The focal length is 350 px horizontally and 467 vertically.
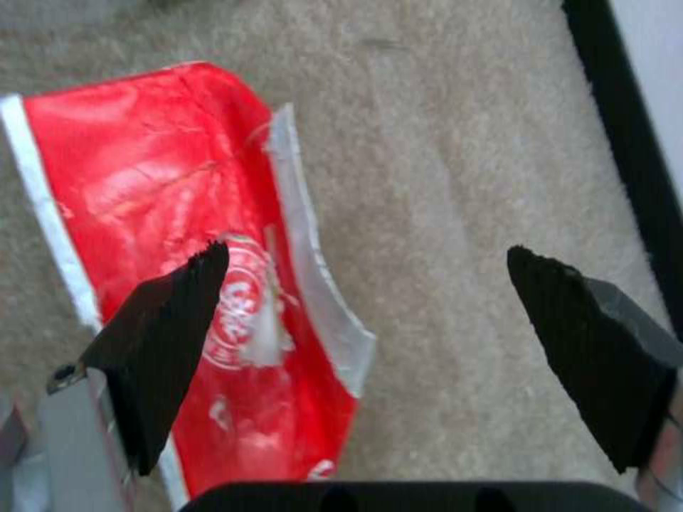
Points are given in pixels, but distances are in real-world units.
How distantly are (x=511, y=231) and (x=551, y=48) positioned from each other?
9.44 inches

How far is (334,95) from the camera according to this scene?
224 mm

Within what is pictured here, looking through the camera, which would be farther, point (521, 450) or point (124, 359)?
point (521, 450)

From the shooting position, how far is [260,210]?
143 millimetres

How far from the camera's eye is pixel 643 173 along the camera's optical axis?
46.0 centimetres

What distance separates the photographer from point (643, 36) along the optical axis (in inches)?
17.14

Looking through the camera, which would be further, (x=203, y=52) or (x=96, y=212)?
(x=203, y=52)

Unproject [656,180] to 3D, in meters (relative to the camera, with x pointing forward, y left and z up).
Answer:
(0.453, -0.412, 0.076)

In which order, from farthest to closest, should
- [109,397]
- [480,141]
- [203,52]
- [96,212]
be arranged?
[480,141] > [203,52] > [96,212] > [109,397]

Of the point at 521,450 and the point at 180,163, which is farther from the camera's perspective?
the point at 521,450

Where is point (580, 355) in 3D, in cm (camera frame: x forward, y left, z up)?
(9.2, -6.3, -2.0)

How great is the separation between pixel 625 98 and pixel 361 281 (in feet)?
1.548

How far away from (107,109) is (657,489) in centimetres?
18.2

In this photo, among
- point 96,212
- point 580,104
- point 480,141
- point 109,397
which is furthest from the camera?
point 580,104

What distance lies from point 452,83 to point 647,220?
36.7 centimetres

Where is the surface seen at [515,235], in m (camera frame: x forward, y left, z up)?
(0.308, -0.154, 0.015)

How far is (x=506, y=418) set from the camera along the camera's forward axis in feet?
0.837

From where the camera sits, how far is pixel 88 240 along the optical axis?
0.402 ft

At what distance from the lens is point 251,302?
0.459ft

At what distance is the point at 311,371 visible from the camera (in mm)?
146

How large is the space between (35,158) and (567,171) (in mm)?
452

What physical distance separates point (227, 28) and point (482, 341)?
0.755ft

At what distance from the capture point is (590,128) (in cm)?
44.7
